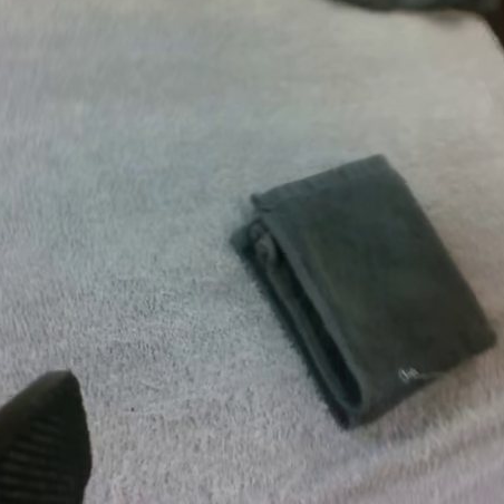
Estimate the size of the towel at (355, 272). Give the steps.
True span ≈ 14.6 cm
Opposite edges: (302, 180), (421, 385)
Span in pixels = √((421 − 302)² + (385 − 180)²) = 237 px
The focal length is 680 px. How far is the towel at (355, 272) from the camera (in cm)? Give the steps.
Depth = focal length × true span / span in pixels = 680 × 14.6 / 237 = 41.9 cm
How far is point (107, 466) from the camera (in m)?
0.32
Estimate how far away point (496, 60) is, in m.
0.70
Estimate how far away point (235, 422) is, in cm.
36.4
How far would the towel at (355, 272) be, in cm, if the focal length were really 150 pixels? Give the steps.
Depth = focal length × true span / span in pixels = 150 × 14.6 / 237 = 9.2 cm
